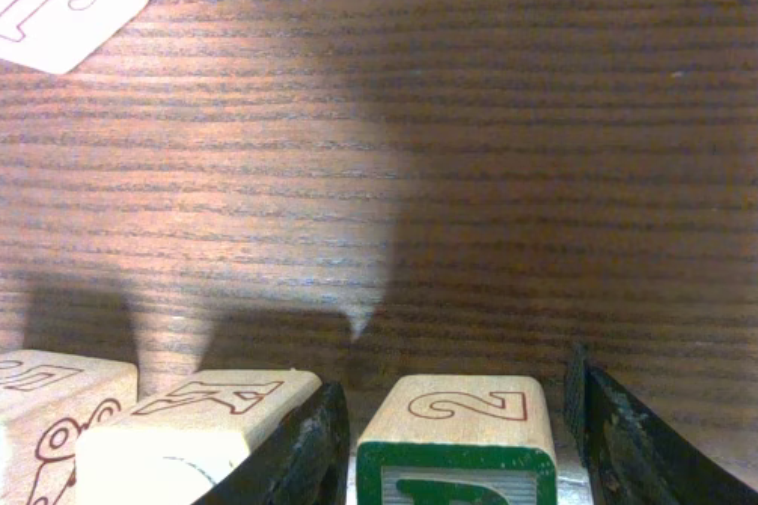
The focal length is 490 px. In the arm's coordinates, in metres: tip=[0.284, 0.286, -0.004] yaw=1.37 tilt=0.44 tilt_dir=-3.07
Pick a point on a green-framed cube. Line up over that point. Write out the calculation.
Green-framed cube: pixel (455, 409)
Where the gripper would land: (452, 423)
Offset right in the image ≈ 0.002 m
Offset up in the image ≈ 0.006 m
Image right, in the arm's axes = (cos(yaw), sin(yaw)) = (cos(1.37), sin(1.37)) = (0.199, 0.980)
Image up, in the arm's axes = (-sin(yaw), cos(yaw)) = (-0.980, 0.199)
Move = offset right × image right + offset up × image up = 0.002 × (0.199, 0.980) + 0.006 × (-0.980, 0.199) = (-0.005, 0.003) m
New position = tip + move = (0.284, 0.286) + (-0.005, 0.003) = (0.279, 0.289) m
Distance to move = √((-0.005)² + 0.003²) = 0.006 m
Lined up before the move (within 0.02 m)? 0.006 < 0.02, so yes
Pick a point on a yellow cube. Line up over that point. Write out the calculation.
Yellow cube: pixel (189, 418)
Where the gripper would land: (452, 423)
Offset right in the image ≈ -0.042 m
Offset up in the image ≈ 0.006 m
Image right, in the arm's axes = (cos(yaw), sin(yaw)) = (cos(1.37), sin(1.37)) = (0.199, 0.980)
Image up, in the arm's axes = (-sin(yaw), cos(yaw)) = (-0.980, 0.199)
Move = offset right × image right + offset up × image up = -0.042 × (0.199, 0.980) + 0.006 × (-0.980, 0.199) = (-0.014, -0.040) m
New position = tip + move = (0.284, 0.286) + (-0.014, -0.040) = (0.270, 0.246) m
Distance to move = √((-0.014)² + (-0.040)²) = 0.042 m
Lined up before the move (within 0.02 m)? 0.042 ≥ 0.02, so no
